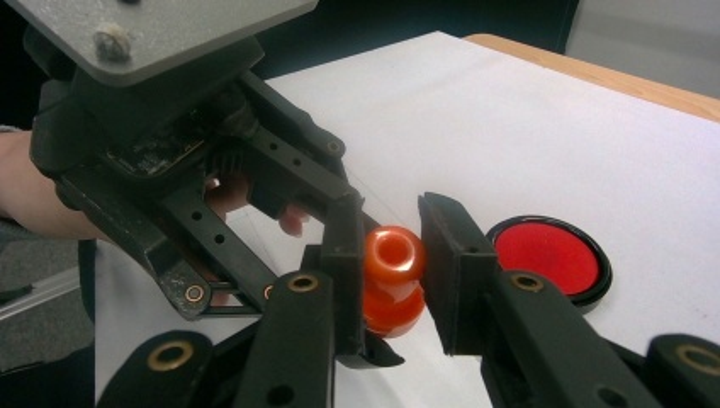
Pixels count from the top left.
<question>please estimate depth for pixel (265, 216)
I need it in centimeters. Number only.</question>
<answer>28.1</answer>
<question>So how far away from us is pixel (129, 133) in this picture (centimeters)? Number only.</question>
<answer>9.8</answer>
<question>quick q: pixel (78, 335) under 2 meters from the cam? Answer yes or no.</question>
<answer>Yes</answer>
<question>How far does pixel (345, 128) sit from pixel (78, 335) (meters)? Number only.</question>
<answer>1.061</answer>
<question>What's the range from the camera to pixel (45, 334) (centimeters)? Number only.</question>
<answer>100.4</answer>
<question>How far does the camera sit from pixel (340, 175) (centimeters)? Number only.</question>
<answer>15.0</answer>
